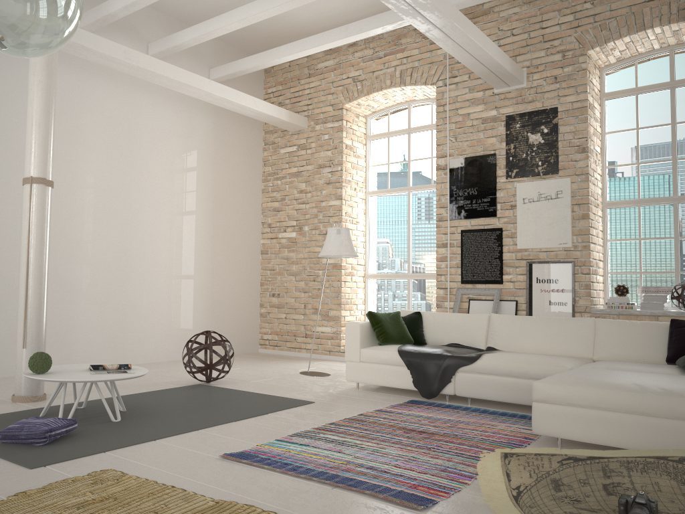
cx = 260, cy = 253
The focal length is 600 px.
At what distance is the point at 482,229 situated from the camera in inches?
288

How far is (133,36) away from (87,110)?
4.29 ft

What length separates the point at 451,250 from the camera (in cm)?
758

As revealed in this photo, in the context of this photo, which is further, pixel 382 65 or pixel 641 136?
pixel 382 65

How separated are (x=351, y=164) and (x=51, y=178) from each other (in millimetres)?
4926

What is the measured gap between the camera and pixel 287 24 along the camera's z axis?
8.51m

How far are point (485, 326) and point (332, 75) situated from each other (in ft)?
15.4

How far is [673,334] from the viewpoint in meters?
4.85

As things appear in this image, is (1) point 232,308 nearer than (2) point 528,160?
No

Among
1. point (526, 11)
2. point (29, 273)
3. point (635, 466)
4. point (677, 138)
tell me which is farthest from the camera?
point (526, 11)

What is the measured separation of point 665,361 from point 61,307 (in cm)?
600

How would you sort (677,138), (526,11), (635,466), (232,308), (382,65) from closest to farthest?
(635,466), (677,138), (526,11), (382,65), (232,308)

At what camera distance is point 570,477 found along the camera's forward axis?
287cm

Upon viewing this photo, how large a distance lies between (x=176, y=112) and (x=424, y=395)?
5.14 metres

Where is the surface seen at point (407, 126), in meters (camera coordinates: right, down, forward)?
(2.19, -1.89, 8.86)

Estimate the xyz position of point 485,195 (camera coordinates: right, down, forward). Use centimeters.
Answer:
(276, -72, 732)

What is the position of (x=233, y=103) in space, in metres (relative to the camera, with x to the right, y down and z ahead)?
(-0.37, -2.03, 8.04)

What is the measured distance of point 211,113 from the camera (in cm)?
891

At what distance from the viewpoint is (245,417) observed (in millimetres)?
4522

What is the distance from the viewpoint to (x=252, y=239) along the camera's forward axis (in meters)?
9.53

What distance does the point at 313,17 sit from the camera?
8.28 metres

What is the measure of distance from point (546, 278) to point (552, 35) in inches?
112

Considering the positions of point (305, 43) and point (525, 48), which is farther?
point (305, 43)
